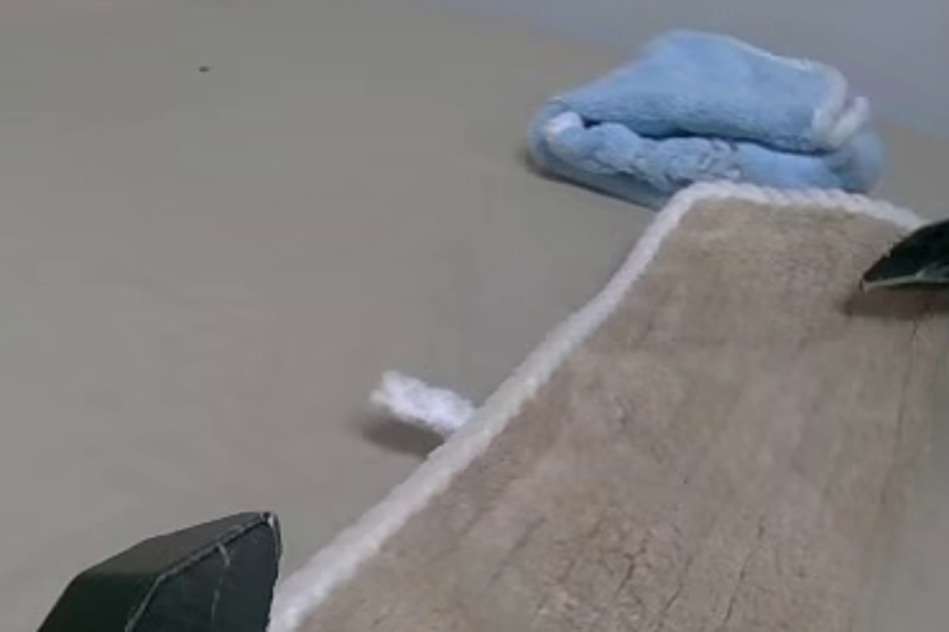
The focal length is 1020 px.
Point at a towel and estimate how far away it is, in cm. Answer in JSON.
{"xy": [710, 108], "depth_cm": 46.4}
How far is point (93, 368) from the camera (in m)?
0.285
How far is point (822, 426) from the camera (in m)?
0.309
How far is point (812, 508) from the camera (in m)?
0.274
